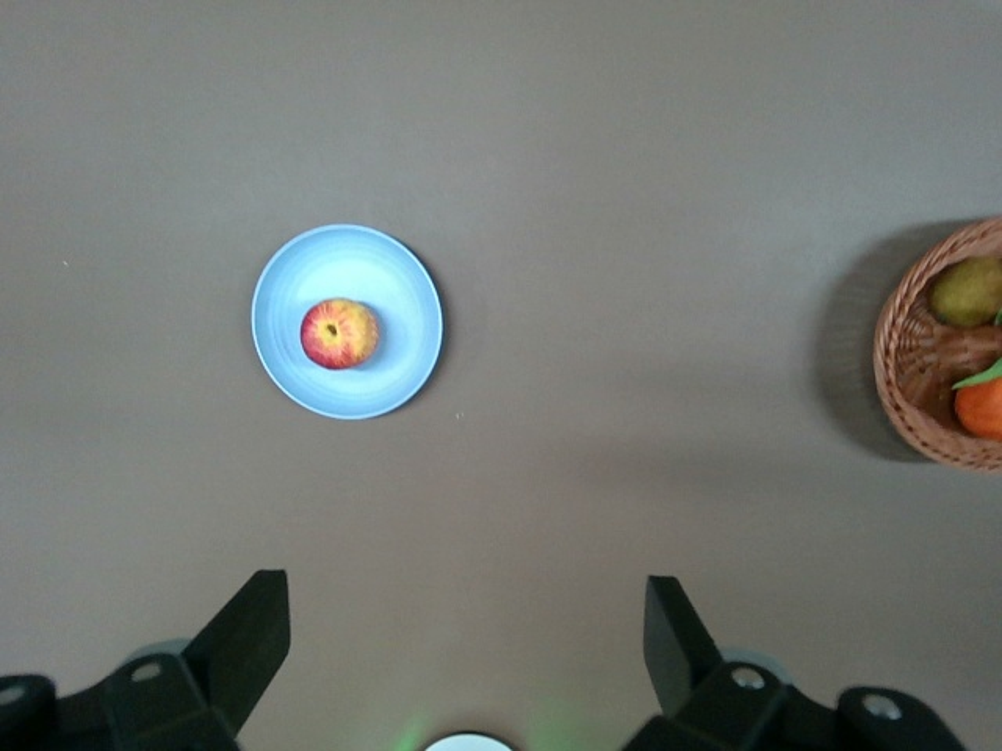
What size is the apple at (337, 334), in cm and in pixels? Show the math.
Physical size ≈ 7.5 cm
Edge pixels: (301, 334), (379, 334)
Apparent size = 379 - 301 = 78 px
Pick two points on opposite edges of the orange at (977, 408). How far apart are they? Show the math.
Physical size ≈ 5.1 cm
Edge pixels: (977, 384), (977, 435)
Apparent size = 435 - 384 = 51 px
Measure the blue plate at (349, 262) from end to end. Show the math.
Physical size ≈ 20.0 cm
Edge pixels: (347, 226), (347, 418)
Apparent size = 418 - 226 = 192 px
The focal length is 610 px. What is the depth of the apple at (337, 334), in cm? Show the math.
Depth = focal length * physical size / apparent size = 610 * 7.5 / 78 = 58.7 cm
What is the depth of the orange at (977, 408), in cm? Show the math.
Depth = focal length * physical size / apparent size = 610 * 5.1 / 51 = 61.0 cm
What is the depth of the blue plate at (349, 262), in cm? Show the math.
Depth = focal length * physical size / apparent size = 610 * 20.0 / 192 = 63.5 cm
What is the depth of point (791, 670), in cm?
69.2
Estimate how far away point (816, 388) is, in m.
0.640
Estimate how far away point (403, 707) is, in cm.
72.2
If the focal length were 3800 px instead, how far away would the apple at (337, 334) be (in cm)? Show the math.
Depth = focal length * physical size / apparent size = 3800 * 7.5 / 78 = 365.4 cm
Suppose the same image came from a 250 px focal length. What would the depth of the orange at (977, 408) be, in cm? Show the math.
Depth = focal length * physical size / apparent size = 250 * 5.1 / 51 = 25.0 cm
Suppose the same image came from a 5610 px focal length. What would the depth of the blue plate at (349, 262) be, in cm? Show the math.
Depth = focal length * physical size / apparent size = 5610 * 20.0 / 192 = 584.4 cm
